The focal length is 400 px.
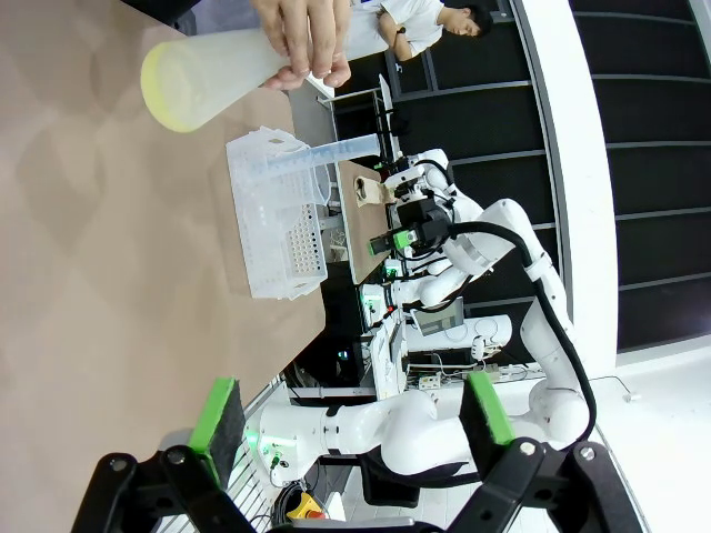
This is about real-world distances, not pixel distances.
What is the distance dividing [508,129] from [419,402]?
13.624 feet

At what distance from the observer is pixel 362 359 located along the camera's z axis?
9.659 ft

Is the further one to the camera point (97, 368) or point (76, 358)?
point (97, 368)

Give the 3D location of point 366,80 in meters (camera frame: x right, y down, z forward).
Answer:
(0.145, -2.319, 4.441)

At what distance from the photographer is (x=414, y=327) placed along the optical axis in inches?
113.86

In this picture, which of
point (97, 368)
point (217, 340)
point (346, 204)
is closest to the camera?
point (97, 368)

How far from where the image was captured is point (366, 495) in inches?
97.39

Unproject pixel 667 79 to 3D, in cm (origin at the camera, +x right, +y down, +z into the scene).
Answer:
(370.2, -230.3, 328.6)

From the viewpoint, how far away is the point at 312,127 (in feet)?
13.498

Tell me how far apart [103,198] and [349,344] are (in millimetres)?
2405

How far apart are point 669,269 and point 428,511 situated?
3.953 metres

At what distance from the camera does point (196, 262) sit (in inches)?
20.55

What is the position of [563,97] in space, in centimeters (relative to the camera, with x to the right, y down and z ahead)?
(230.3, -194.3, 370.1)

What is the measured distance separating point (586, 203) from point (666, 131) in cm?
144.9

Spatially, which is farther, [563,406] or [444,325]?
[444,325]

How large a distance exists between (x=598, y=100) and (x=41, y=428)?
495.4 centimetres

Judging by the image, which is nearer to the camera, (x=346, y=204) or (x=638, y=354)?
(x=346, y=204)

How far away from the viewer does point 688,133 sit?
3360 millimetres

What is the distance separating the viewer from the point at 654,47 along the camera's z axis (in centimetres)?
323.5

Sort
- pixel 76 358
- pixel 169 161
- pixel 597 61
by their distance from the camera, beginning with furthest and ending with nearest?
pixel 597 61
pixel 169 161
pixel 76 358

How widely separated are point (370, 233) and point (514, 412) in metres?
2.999

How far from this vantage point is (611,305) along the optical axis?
405.7cm

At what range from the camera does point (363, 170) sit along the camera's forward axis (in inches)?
87.59
